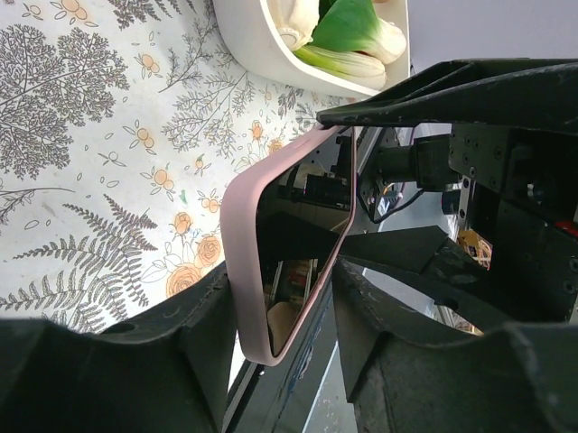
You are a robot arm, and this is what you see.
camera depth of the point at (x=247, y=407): 37.2 cm.
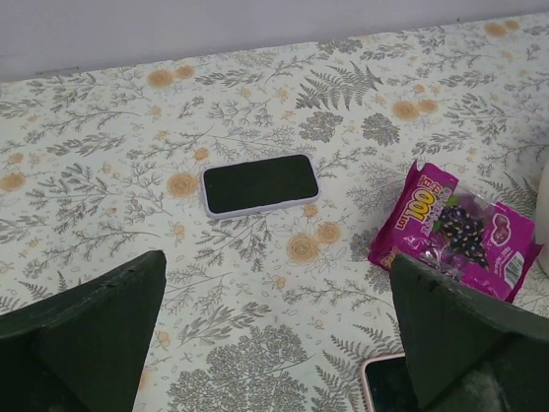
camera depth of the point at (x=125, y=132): 55.7 cm.
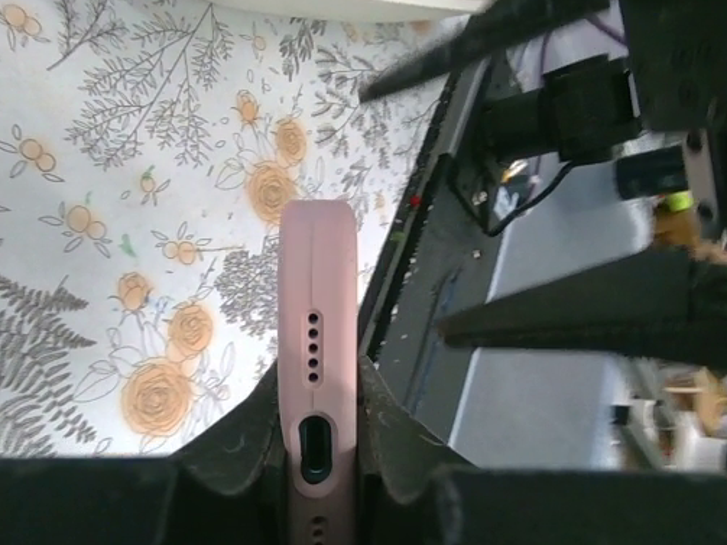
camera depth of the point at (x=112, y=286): 27.4 cm.
